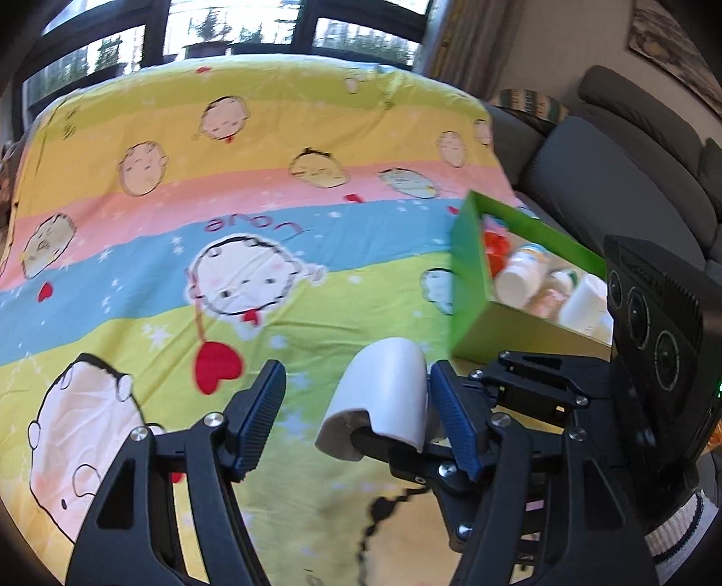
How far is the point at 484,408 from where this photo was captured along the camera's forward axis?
81mm

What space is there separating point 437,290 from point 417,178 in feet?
0.895

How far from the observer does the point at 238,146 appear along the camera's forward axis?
0.345 metres

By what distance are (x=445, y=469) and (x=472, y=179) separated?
58.5cm

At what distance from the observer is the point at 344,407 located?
0.106 meters

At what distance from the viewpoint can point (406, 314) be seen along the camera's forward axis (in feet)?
0.815

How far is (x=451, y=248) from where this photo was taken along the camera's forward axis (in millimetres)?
327

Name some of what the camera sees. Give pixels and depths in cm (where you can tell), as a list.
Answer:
- grey sofa (609, 180)
- green box (469, 289): 22.3 cm
- striped cartoon bedsheet (226, 226): 27.5 cm

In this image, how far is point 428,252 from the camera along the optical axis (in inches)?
12.62

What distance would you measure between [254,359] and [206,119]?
1.175 ft

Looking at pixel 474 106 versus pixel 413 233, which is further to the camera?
pixel 474 106

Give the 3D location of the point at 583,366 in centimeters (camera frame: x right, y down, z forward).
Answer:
(12.5, 4.0, 11.6)

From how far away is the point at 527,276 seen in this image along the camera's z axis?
0.835 feet

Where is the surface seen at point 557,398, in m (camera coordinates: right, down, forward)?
(0.094, 0.050, 0.103)

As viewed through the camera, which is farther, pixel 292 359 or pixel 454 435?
pixel 292 359

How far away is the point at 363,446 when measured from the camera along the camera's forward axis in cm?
11.1

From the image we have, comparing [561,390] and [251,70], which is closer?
[561,390]

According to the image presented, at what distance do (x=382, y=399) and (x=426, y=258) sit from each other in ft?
0.778
